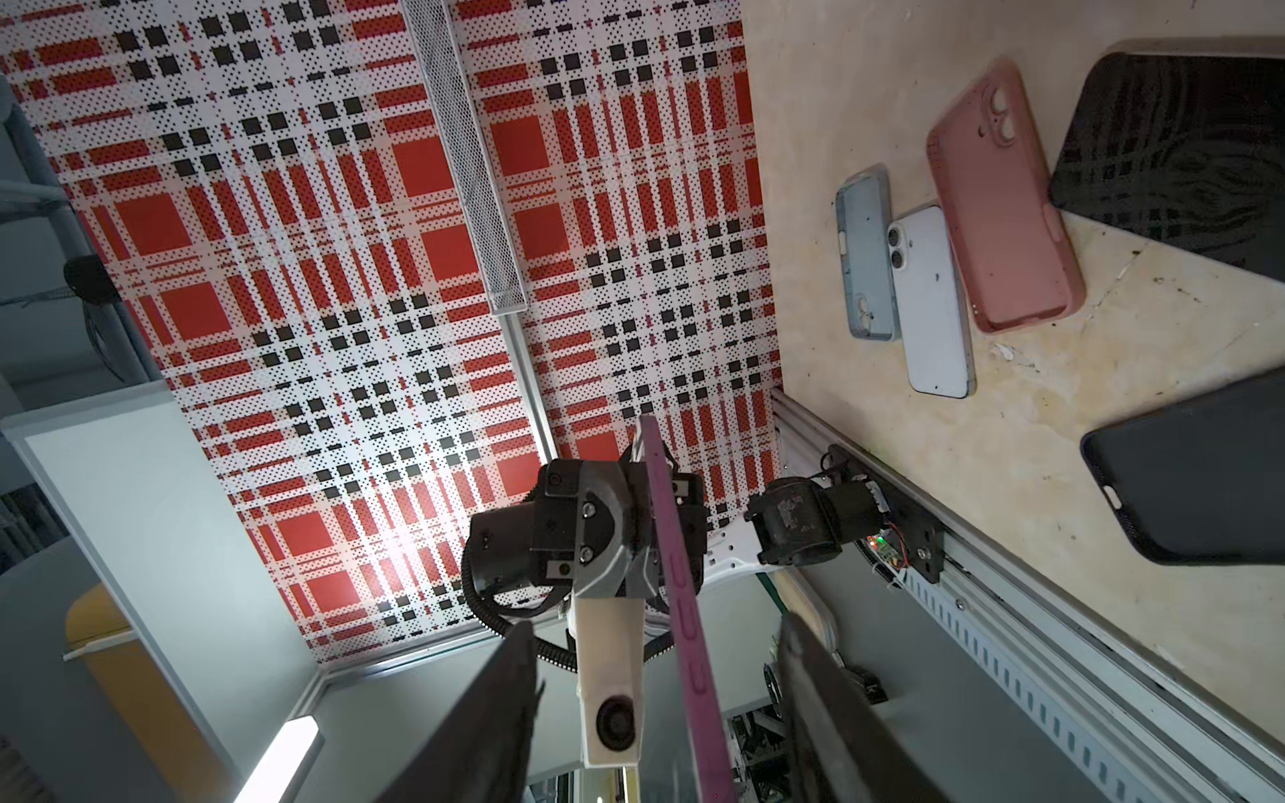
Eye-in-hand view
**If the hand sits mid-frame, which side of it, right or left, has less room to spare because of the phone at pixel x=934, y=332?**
right

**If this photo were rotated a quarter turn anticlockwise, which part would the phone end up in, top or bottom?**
top

